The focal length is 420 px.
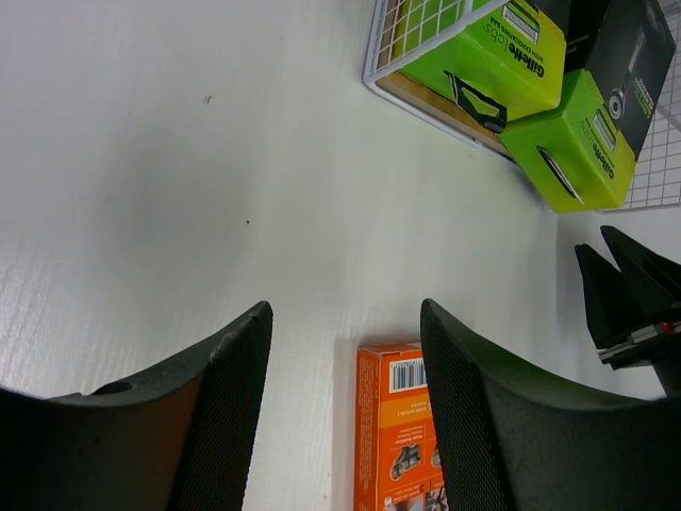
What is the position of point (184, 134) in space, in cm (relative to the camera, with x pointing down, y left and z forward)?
(-5.9, 7.8, 20.1)

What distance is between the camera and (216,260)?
20.9cm

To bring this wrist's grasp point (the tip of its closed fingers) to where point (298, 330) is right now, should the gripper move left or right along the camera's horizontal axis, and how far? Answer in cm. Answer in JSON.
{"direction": "left", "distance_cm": 2.5}

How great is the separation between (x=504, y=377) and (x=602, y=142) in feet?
0.92

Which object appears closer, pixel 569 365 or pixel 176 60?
pixel 176 60

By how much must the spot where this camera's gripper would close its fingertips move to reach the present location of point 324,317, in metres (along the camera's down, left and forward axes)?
(0.017, 0.011, 0.094)

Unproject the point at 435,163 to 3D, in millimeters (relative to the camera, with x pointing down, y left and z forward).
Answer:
(-66, -63, 294)

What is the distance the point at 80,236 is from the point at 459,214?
237 millimetres

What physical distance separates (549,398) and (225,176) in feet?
0.61

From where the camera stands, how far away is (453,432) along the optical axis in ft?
0.33

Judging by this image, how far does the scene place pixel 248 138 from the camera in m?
0.22

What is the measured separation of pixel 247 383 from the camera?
112mm

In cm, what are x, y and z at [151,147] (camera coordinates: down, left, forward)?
(-5.1, 9.1, 19.3)

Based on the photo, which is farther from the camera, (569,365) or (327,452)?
(569,365)

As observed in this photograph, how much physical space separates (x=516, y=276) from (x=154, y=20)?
0.30 meters

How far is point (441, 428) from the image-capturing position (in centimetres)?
11.4

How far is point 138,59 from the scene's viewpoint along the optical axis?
0.19 meters

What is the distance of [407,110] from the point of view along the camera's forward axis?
0.912 ft

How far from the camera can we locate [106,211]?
18.3cm

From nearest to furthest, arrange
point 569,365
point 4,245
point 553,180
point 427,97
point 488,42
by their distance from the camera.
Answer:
point 4,245 < point 488,42 < point 427,97 < point 553,180 < point 569,365

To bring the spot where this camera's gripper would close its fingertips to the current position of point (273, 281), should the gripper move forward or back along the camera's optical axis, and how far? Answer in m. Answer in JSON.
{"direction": "forward", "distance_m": 0.077}

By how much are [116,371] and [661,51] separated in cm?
45.6

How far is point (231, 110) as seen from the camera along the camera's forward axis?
0.21 metres

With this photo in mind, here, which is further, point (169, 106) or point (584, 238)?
point (584, 238)

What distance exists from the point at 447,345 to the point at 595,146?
252 mm

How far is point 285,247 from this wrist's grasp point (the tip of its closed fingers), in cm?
9.0

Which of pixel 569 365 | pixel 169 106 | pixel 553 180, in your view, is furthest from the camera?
pixel 569 365
